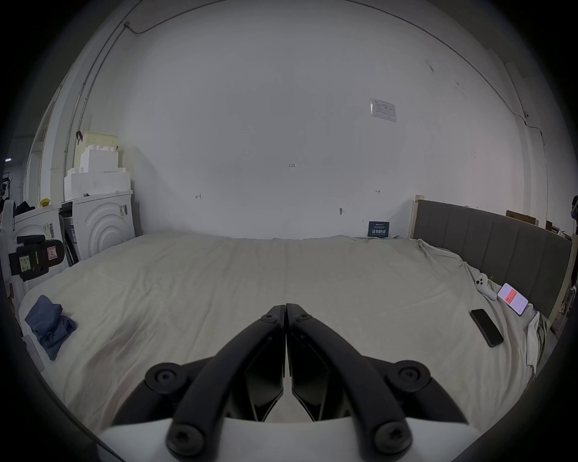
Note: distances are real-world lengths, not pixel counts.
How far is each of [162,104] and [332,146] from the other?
139.0 cm

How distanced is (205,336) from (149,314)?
0.598 ft

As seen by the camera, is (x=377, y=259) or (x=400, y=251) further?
(x=400, y=251)

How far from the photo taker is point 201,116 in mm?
925

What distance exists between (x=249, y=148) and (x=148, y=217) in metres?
0.989

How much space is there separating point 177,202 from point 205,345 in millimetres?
1118

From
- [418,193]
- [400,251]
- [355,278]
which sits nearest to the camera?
[355,278]

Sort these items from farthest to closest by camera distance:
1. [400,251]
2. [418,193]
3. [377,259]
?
[418,193]
[400,251]
[377,259]

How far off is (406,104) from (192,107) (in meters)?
1.650

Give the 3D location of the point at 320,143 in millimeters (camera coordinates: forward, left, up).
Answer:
(1002, -199, 567)

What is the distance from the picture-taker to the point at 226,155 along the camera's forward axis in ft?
3.298

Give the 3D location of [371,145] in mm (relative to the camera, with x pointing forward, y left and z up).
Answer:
(1002, -572, 599)

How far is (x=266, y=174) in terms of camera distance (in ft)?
3.426

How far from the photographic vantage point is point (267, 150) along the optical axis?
3.304 feet

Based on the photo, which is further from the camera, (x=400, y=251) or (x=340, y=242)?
(x=340, y=242)

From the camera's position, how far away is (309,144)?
39.47 inches

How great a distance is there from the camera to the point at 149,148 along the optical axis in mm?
957

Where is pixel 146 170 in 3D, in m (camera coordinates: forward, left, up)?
(0.998, 1.135, 0.488)

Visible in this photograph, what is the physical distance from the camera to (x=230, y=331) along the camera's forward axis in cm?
32.3

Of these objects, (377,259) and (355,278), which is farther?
(377,259)

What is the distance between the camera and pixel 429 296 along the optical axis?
40.9cm

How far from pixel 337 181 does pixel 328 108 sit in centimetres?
51.8

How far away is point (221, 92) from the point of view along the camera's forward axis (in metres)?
0.885
